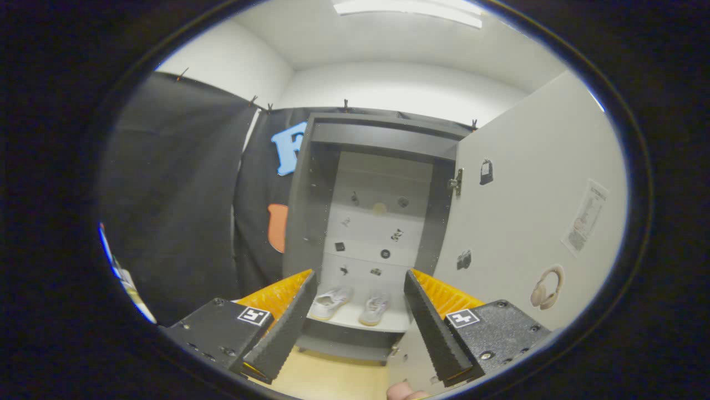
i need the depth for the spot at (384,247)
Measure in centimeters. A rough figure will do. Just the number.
64
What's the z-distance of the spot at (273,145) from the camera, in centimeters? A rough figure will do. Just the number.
99
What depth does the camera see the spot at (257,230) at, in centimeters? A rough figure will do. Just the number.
95
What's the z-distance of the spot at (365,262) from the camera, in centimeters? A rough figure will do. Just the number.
65
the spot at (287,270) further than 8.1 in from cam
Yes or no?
Yes
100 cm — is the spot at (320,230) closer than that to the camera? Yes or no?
Yes
